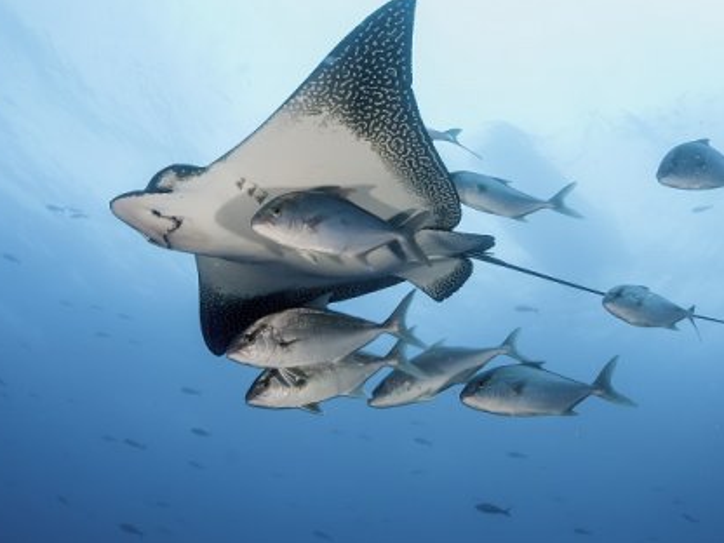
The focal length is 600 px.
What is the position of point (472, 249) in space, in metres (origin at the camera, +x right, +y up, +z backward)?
(0.59, 0.12, -3.22)

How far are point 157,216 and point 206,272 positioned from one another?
1022mm

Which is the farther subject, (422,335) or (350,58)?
(422,335)

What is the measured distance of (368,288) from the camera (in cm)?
412

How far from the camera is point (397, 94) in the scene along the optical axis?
2780mm

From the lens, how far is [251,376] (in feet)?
150

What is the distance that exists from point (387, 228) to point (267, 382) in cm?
132

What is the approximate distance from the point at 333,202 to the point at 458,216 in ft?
2.81

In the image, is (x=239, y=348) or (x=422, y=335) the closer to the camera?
(x=239, y=348)

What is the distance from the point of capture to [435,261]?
11.7 feet

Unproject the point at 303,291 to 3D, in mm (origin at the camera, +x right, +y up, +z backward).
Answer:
(-396, -136, -4138)

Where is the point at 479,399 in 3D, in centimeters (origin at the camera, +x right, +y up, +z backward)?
(83, -91, -428)

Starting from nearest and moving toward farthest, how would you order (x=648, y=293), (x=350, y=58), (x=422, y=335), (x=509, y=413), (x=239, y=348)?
(x=350, y=58) < (x=239, y=348) < (x=509, y=413) < (x=648, y=293) < (x=422, y=335)

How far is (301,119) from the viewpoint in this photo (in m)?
2.81

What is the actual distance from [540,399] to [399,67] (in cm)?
267

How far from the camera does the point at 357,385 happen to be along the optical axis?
3790 mm

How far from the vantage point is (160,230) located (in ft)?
10.3

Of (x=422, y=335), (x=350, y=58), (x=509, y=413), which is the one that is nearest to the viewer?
(x=350, y=58)

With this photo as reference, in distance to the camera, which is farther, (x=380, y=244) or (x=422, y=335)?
(x=422, y=335)

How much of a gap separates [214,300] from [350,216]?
71.2 inches

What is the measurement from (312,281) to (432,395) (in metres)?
1.15

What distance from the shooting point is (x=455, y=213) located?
320 centimetres

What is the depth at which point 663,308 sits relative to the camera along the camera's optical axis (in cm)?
573
